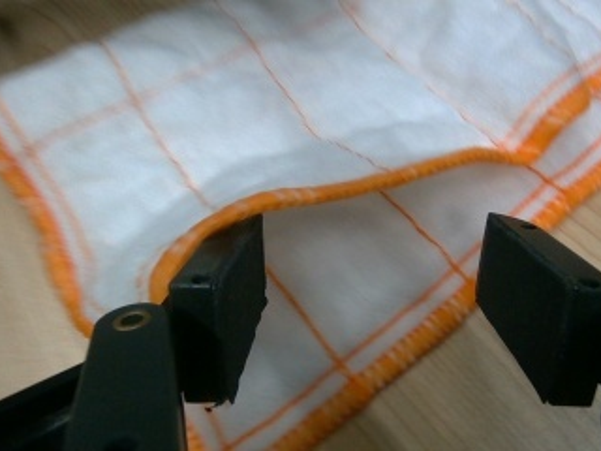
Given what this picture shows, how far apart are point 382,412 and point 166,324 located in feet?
0.215

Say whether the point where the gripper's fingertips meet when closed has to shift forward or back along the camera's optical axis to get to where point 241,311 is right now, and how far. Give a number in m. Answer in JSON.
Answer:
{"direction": "back", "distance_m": 0.029}

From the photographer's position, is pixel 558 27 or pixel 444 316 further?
pixel 558 27

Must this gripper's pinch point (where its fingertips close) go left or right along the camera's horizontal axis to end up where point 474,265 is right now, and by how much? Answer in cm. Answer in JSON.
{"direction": "right", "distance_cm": 3.5}

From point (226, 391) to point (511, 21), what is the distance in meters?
0.157

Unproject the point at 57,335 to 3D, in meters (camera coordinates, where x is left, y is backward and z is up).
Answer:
(0.067, -0.118, -0.031)

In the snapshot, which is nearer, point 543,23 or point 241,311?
point 241,311

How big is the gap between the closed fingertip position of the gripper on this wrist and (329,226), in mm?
21

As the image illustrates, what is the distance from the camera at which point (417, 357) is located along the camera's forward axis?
109 mm

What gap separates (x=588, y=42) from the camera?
0.514 ft

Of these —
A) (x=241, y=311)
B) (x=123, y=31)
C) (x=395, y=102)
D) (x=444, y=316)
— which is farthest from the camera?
(x=123, y=31)

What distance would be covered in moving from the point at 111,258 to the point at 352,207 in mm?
70

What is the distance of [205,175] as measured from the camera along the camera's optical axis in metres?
0.130

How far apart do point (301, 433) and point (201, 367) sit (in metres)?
0.046

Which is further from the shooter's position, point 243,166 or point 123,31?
point 123,31

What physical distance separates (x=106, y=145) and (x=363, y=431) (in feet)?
0.404

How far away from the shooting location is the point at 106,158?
144mm

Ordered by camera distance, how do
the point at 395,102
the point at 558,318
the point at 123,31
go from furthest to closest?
1. the point at 123,31
2. the point at 395,102
3. the point at 558,318

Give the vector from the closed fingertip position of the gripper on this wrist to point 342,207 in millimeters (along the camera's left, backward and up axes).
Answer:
(4, -18, 12)

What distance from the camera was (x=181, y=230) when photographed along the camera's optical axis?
11.3 cm

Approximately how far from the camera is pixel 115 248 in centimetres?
11.4

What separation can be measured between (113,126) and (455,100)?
0.399 ft

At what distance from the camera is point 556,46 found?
5.65 inches

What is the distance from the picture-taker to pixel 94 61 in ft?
0.533

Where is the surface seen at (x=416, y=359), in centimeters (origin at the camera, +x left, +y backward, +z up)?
(-3.2, -10.9, -3.7)

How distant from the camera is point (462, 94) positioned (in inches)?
5.56

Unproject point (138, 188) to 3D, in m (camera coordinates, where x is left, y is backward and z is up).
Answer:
(0.049, -0.129, 0.011)
